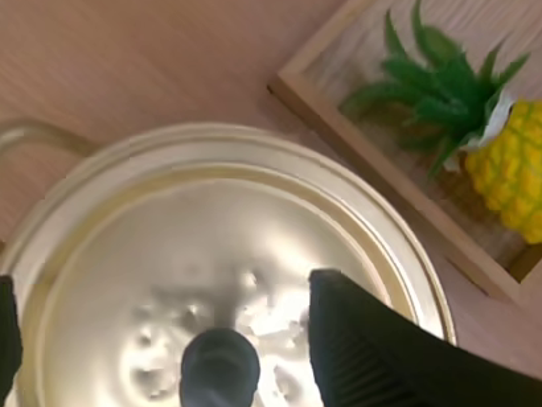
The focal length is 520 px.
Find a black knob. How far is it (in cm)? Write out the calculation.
Position in the image: (221, 366)
Edge pixels: (181, 375), (256, 382)
Size in the image = √((256 − 181)² + (382 − 375)²) = 75 px
Actual size ≈ 2.3 cm
Depth = focal length × actual size / size in the image = 520 × 2.3 / 75 = 15.9 cm
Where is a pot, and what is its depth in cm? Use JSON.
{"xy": [183, 231], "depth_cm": 19.0}
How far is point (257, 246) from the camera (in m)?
0.190
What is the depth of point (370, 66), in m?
0.261
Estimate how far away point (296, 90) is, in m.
0.242
